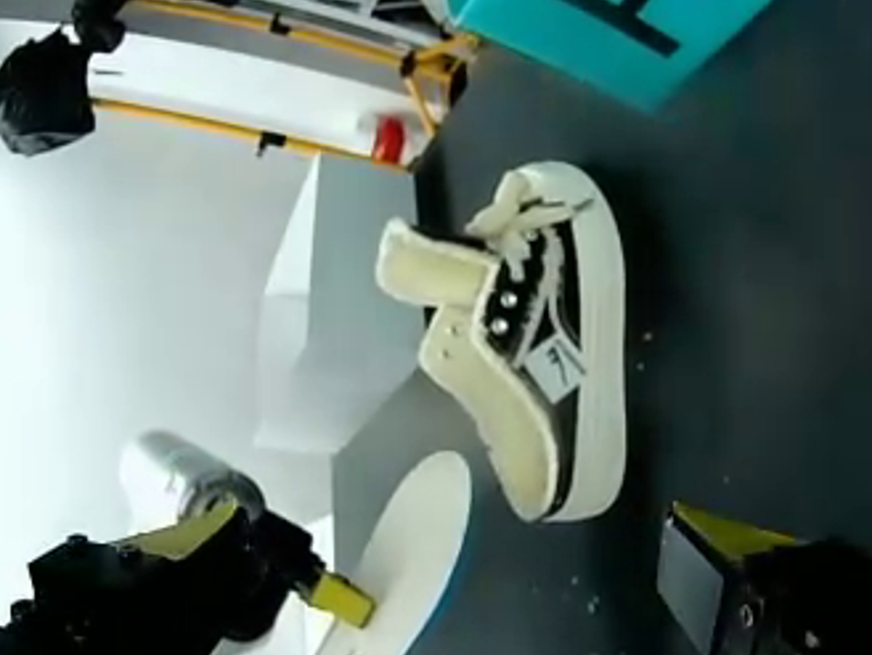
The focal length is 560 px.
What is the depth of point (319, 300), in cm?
59.7
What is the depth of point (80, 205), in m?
1.644
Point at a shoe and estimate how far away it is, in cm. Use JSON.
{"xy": [539, 340], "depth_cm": 33.9}
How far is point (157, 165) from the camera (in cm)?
184.1
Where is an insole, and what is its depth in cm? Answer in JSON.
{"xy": [388, 611], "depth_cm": 31.7}
